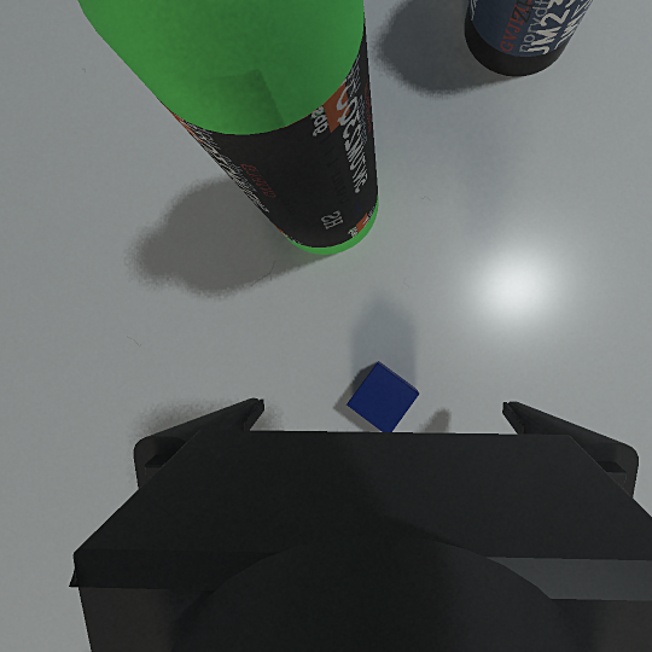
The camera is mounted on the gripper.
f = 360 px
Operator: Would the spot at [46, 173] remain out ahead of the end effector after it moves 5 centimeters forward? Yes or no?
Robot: yes
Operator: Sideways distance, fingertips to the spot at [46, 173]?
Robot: Centering the tool tip on the spot at [46, 173] calls for a sideways translation of 21.4 centimeters left.
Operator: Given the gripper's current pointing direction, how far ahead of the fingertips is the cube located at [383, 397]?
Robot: Counting only the direction the gripper points, the cube located at [383, 397] is ahead of the jaw tips by 2.7 centimeters.
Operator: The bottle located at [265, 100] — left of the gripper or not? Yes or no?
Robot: yes
